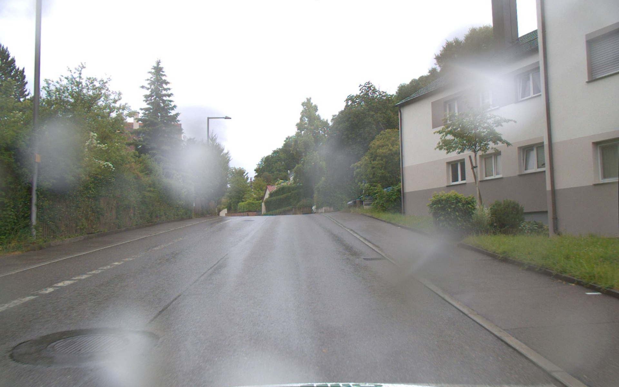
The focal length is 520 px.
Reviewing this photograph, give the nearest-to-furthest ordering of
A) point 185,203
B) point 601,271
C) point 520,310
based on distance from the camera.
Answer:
point 520,310
point 601,271
point 185,203

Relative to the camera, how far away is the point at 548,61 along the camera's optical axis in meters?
15.6

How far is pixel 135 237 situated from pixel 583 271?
1497 centimetres

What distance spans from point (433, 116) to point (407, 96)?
283 cm

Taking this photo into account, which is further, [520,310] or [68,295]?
[68,295]

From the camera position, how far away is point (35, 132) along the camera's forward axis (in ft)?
46.0

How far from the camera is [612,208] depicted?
13.8m

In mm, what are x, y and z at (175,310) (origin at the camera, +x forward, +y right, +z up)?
(6902, -1844, -1517)

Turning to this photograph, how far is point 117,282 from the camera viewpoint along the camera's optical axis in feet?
29.8

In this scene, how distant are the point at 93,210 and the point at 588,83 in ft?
52.4

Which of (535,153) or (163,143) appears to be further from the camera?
(163,143)

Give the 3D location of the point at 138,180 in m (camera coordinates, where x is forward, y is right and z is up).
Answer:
(22.62, -7.66, 0.41)

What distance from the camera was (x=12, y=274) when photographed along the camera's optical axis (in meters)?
9.95

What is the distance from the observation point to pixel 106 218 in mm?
19078

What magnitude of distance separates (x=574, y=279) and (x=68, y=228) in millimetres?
13942

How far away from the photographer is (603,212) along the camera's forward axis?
14.1 m

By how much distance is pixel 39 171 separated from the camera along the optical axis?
14.2m

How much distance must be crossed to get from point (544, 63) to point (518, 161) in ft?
17.2

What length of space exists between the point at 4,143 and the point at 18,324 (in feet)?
27.0

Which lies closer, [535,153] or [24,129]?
[24,129]

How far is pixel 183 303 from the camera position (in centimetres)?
738

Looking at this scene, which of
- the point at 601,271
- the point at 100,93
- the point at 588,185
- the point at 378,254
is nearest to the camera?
the point at 601,271

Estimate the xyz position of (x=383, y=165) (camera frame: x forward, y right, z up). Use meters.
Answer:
(36.14, 4.76, 1.62)
